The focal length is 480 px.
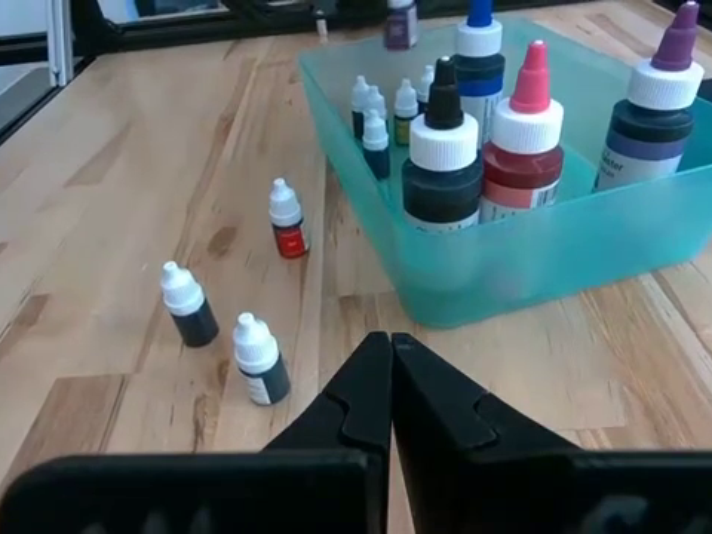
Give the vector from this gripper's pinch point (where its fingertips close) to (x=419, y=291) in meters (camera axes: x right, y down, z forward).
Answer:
(0.019, -0.008, 0.107)

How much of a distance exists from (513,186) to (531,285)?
54mm

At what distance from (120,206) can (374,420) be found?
13.51 inches

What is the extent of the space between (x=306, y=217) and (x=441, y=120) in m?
0.153

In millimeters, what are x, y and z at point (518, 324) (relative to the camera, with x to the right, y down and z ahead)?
(80, 28, 239)

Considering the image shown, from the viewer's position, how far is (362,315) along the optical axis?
25.2 cm

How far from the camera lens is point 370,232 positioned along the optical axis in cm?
28.1

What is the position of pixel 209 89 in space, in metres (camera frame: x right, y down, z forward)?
(-0.156, -0.188, 0.512)

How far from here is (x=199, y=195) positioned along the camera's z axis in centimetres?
35.6

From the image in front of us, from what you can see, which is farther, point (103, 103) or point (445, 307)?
point (103, 103)

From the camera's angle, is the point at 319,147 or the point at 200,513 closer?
the point at 200,513

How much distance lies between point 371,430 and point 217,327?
20.2cm

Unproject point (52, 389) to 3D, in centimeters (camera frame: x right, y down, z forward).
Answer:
(-14.9, 6.0, 23.3)

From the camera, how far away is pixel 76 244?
0.322 meters

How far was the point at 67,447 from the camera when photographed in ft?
0.683

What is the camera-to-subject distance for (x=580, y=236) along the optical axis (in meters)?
0.214

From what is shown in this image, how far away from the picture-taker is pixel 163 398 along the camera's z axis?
0.733ft

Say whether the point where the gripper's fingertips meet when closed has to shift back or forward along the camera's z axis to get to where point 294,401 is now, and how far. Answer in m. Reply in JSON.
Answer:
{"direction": "forward", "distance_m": 0.107}

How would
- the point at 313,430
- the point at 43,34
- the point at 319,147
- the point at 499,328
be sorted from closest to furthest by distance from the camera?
the point at 313,430
the point at 499,328
the point at 319,147
the point at 43,34

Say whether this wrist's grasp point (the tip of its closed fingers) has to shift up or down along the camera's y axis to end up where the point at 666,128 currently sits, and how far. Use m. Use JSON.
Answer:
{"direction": "up", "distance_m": 0.081}

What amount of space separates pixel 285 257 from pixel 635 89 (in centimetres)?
19.7

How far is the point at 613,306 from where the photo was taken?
242 mm

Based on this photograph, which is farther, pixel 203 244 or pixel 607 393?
pixel 203 244

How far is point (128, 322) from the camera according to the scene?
0.263m

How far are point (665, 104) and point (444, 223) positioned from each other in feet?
0.372

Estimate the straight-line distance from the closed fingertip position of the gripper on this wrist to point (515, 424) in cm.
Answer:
4.6

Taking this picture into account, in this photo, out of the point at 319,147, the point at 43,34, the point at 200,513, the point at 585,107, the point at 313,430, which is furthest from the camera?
the point at 43,34
